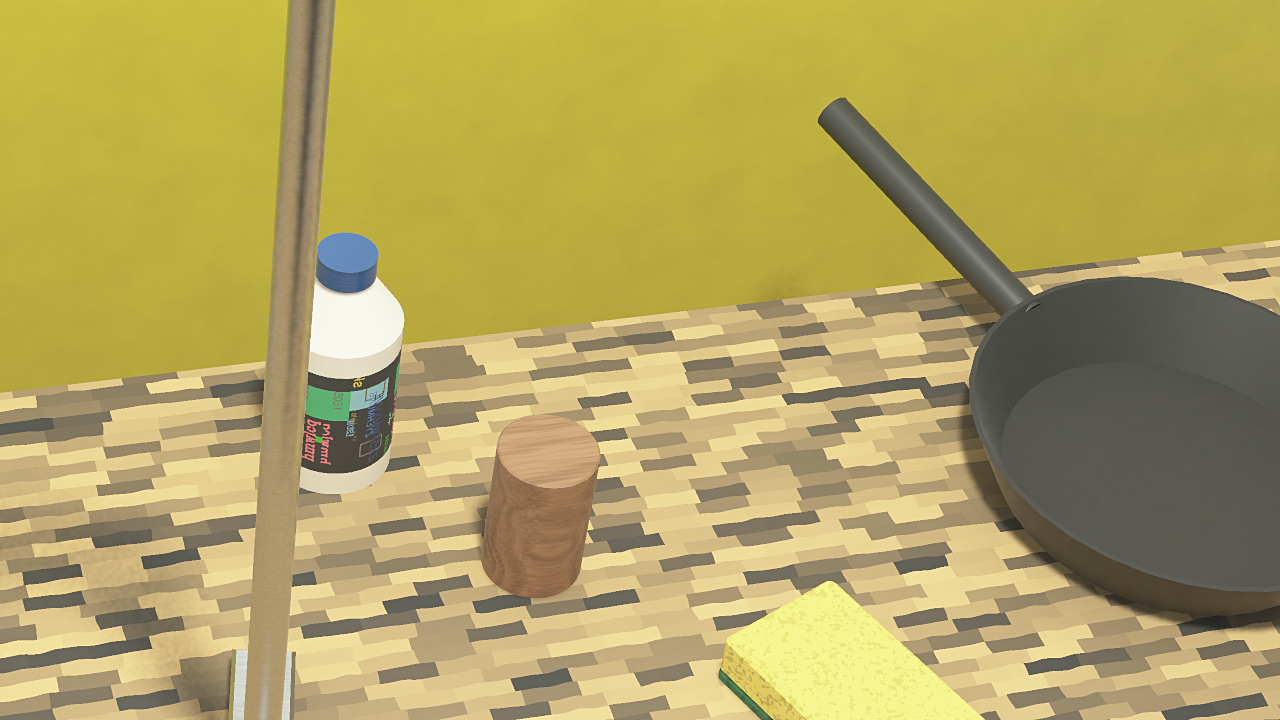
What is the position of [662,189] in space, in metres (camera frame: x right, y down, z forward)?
(0.015, -0.114, 1.797)

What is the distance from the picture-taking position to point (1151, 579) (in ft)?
4.45

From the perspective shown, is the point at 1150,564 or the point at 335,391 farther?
the point at 1150,564

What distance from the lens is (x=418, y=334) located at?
5.962 ft

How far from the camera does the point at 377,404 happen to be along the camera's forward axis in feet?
4.41

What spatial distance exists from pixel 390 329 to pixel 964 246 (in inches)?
14.25

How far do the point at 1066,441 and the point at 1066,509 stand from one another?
0.05 meters

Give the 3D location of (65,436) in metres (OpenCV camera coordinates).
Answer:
(-0.294, 0.039, 1.380)

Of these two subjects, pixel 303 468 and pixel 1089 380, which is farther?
pixel 1089 380

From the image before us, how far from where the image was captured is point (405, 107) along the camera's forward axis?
1678 mm

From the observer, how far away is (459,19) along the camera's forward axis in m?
1.64

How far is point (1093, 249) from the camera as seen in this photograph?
1.98 metres

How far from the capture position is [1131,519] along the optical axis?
1.44m

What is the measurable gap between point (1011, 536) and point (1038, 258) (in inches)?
22.73

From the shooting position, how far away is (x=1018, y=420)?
1483 mm

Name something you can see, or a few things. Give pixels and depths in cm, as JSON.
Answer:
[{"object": "pan", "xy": [1117, 413], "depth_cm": 149.9}, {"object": "bottle", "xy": [350, 369], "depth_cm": 131.8}]

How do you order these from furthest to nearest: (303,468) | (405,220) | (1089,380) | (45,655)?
(405,220), (1089,380), (303,468), (45,655)

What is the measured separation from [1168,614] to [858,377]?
22.0 cm
